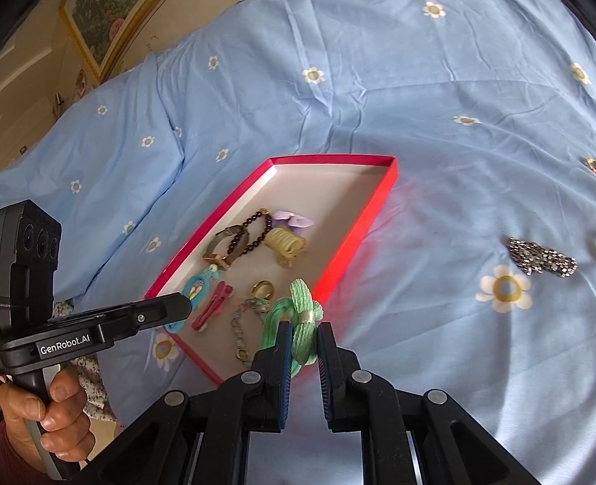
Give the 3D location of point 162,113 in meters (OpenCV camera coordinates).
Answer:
(-0.487, -0.482, 0.728)

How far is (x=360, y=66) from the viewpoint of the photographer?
1.377ft

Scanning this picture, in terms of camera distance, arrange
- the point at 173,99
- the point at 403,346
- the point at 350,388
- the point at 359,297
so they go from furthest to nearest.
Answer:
the point at 173,99, the point at 359,297, the point at 403,346, the point at 350,388

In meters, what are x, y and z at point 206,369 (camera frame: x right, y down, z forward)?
(-0.073, 0.098, 0.169)

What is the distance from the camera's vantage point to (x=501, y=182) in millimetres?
194

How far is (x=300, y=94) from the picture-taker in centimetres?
49.1

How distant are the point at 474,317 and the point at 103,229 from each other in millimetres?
820

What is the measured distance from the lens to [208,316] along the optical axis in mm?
229

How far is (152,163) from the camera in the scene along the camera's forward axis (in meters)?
0.708

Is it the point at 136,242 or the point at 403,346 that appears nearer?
the point at 403,346

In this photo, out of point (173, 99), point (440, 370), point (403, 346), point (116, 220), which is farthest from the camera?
point (173, 99)

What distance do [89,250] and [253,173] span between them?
0.563 meters

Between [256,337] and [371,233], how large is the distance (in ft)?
0.464

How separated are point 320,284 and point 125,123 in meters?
0.947

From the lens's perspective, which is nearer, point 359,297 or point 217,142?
point 359,297

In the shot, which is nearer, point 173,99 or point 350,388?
point 350,388

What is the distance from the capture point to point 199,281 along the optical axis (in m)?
0.264

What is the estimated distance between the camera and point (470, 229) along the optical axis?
0.607 ft

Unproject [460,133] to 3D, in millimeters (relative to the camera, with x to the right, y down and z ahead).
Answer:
(230, -161, 278)

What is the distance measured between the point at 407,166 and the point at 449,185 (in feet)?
0.228

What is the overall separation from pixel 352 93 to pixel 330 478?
1.863 feet

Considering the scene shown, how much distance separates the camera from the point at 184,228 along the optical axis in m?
0.455

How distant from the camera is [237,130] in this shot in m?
0.617
